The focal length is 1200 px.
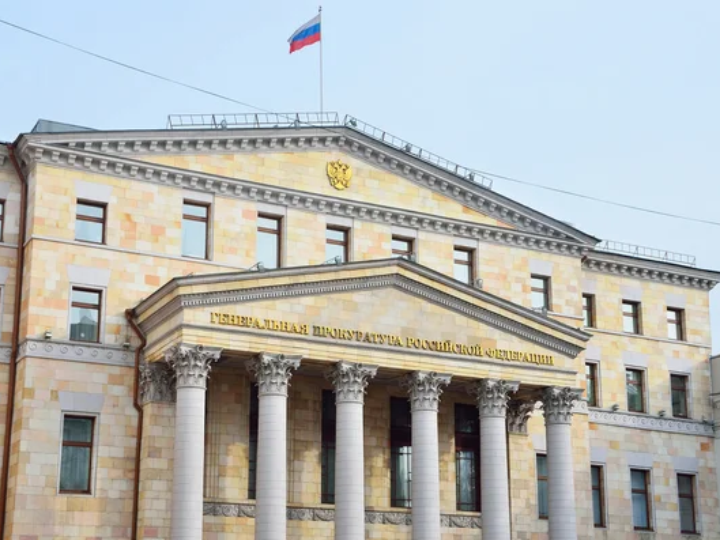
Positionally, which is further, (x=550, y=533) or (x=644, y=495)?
(x=644, y=495)

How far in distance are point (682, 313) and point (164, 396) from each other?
2692 cm

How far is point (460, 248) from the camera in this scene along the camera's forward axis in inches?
1905

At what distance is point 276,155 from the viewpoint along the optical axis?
45.2 meters

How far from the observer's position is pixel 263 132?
44515 millimetres

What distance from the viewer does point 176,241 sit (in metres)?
42.3

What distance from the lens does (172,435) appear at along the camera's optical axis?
1540 inches

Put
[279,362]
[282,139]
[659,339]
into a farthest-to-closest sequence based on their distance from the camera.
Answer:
[659,339]
[282,139]
[279,362]

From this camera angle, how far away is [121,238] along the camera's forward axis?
41.2 meters

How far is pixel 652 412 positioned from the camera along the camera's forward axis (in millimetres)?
53037

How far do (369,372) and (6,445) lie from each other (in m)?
11.9

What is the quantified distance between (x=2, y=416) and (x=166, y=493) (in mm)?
5858

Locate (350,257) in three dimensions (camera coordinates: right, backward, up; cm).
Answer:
(-36, -4563, 47)

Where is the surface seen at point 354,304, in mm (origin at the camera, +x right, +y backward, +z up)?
(-182, -40161, -1140)

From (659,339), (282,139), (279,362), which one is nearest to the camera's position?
(279,362)

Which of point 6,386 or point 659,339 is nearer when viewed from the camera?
point 6,386

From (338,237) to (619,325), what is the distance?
1486cm

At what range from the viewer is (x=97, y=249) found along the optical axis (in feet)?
133

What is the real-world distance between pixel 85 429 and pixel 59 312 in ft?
12.9

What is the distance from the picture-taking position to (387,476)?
4296 centimetres

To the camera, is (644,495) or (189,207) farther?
(644,495)

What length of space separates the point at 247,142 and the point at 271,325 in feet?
29.4

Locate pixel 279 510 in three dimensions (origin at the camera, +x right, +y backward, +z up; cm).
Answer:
(-245, -3666, -736)
